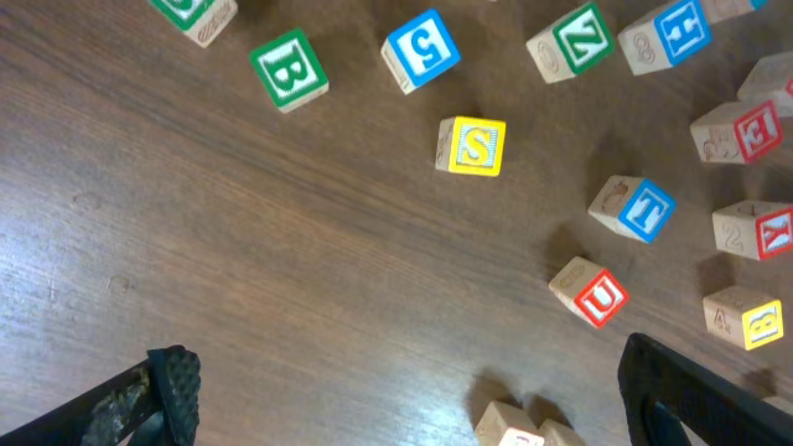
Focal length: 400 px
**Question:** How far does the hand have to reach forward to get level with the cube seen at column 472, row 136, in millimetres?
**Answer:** Still 151 millimetres.

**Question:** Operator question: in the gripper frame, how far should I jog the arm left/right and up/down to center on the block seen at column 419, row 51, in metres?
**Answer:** You'd move 0.012 metres to the right and 0.061 metres up.

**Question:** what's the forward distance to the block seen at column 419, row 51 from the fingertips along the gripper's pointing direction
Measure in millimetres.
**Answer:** That'd be 158 millimetres.

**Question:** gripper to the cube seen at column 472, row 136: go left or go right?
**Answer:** Right, no doubt.

